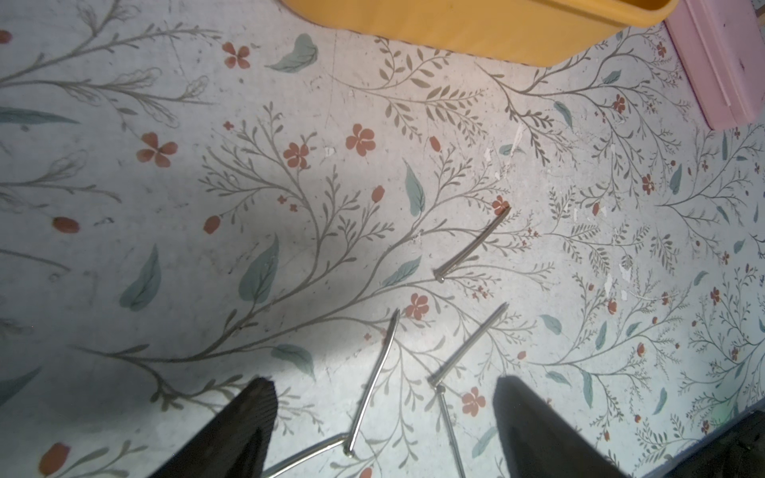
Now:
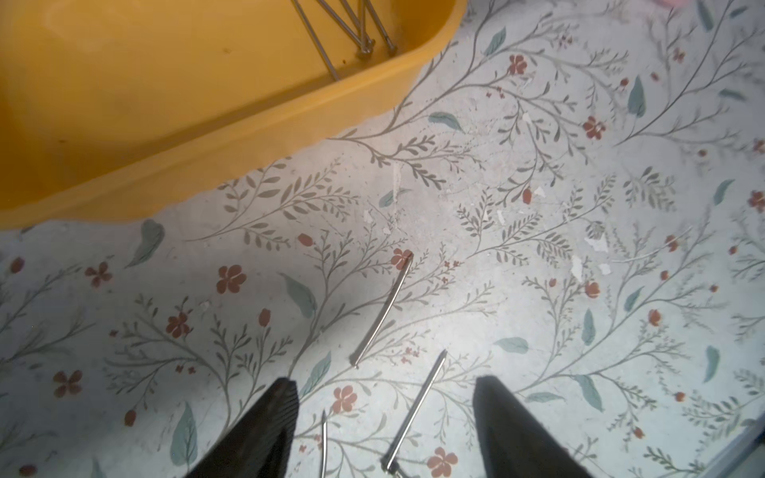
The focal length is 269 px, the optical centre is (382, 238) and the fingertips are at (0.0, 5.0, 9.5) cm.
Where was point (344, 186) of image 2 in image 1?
[479, 116]
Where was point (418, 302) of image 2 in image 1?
[500, 250]
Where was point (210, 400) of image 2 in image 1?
[300, 247]
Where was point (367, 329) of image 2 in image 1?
[456, 253]
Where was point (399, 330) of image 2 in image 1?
[479, 267]
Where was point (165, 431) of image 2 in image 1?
[244, 257]
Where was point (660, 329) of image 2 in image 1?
[641, 360]
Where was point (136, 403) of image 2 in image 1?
[224, 211]
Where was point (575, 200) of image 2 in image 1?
[622, 231]
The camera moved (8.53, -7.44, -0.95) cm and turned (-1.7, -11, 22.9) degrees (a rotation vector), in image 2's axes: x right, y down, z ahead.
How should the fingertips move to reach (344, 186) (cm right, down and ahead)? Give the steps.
Same point in image 1: (479, 116)
Lens distortion: small
Without the rotation = (479, 116) rotated by (1.7, 11, -22.9) degrees = (479, 55)
Parallax in x = 479 - 344 = 135 px
Pixels from centre = 479 - 382 = 97 px
Depth = (focal length * move right - pixels from centre * move ahead) / parallax = (269 * 8.53 - 97 * (-0.95)) / 135 = (2294.57 - (-92.15)) / 135 = 2386.72 / 135 = 17.7 cm
Right of the camera ≈ -2.5 cm
Down from the camera ≈ -3.2 cm
From the fingertips = (right, down, depth) - fingertips = (-2.5, -3.2, 17.7) - (0.0, 5.0, 9.5) = (-2.5, -8.2, 8.2) cm
Would the fingertips close on that exact spot? no
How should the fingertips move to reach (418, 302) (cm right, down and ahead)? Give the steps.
Same point in image 1: (500, 250)
Lens distortion: small
Without the rotation = (500, 250) rotated by (1.7, 11, -22.9) degrees = (560, 180)
Parallax in x = 560 - 418 = 142 px
Pixels from centre = 560 - 382 = 178 px
Depth = (focal length * move right - pixels from centre * move ahead) / parallax = (269 * 8.53 - 178 * (-0.95)) / 142 = (2294.57 - (-169.1)) / 142 = 2463.67 / 142 = 17.3 cm
Right of the camera ≈ 2.4 cm
Down from the camera ≈ 3.8 cm
From the fingertips = (right, down, depth) - fingertips = (2.4, 3.8, 17.3) - (0.0, 5.0, 9.5) = (2.4, -1.2, 7.8) cm
Would the fingertips close on that exact spot? no
